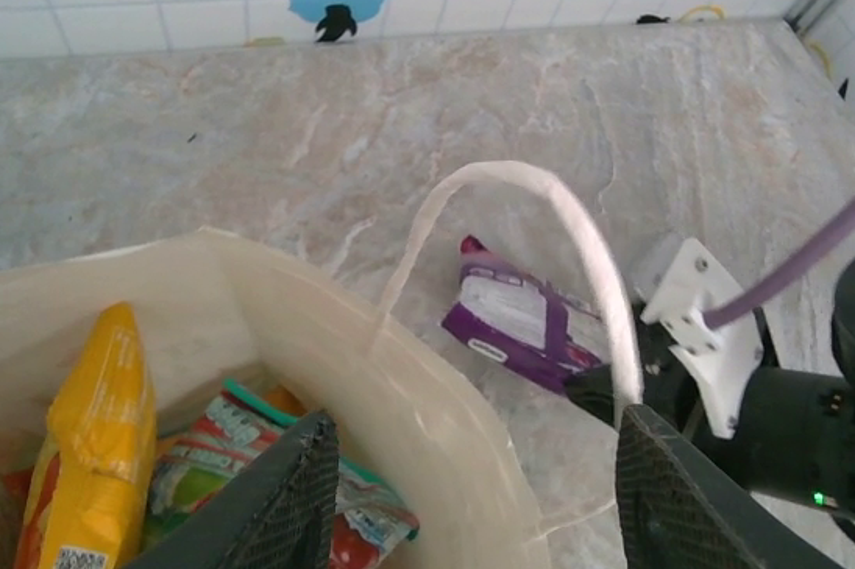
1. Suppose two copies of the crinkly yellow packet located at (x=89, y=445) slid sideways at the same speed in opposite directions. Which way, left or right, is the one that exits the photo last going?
Right.
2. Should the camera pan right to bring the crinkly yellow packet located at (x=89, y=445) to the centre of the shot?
No.
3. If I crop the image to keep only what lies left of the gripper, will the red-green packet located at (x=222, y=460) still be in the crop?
Yes.
